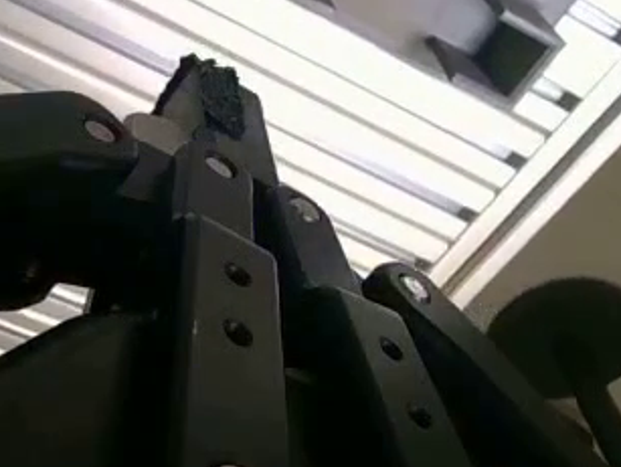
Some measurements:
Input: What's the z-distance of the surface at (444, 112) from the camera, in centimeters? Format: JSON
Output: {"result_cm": 41.2}
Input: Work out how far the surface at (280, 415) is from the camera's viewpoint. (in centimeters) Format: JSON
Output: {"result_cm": 7.6}
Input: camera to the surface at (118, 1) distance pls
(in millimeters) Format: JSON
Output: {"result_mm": 351}
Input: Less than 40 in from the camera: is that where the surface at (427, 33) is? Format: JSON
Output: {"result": true}
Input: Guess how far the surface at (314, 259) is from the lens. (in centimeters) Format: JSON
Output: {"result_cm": 11.2}
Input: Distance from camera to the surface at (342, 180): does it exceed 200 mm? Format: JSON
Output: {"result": true}
